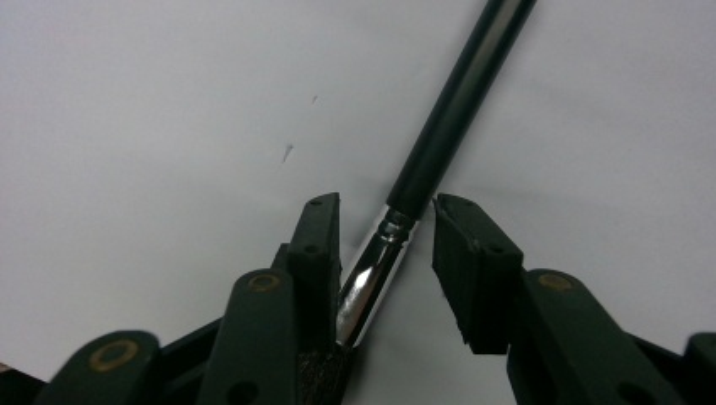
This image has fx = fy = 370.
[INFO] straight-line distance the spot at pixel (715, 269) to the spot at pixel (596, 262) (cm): 3
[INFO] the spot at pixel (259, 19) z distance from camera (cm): 11
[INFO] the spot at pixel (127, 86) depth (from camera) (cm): 12
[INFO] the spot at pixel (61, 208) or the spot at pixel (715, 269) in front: spot at pixel (715, 269)
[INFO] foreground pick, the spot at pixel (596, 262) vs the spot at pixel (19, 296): spot at pixel (596, 262)
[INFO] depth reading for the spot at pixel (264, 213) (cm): 12
